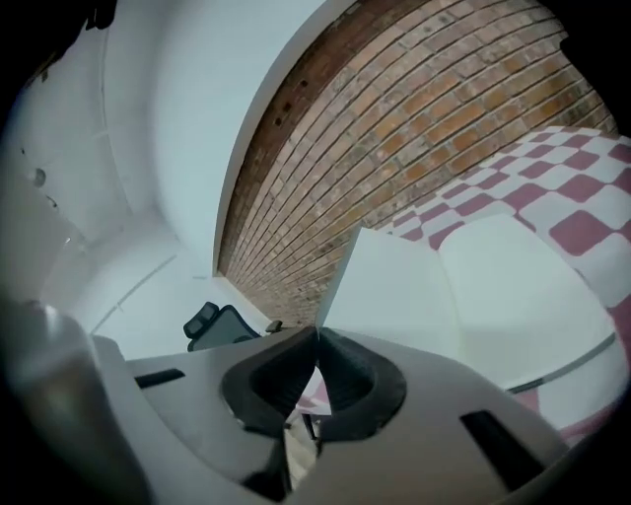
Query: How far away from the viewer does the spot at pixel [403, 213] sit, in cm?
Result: About 48.0 centimetres.
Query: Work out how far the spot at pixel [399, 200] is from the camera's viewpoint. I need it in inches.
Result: About 19.4 inches.
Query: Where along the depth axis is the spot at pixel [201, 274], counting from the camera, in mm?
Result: About 1977 millimetres.
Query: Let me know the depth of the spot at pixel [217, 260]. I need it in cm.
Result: About 166.7 centimetres.
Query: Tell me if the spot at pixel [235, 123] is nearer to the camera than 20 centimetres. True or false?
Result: False.
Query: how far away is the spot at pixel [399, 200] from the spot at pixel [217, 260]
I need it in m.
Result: About 1.980 metres.
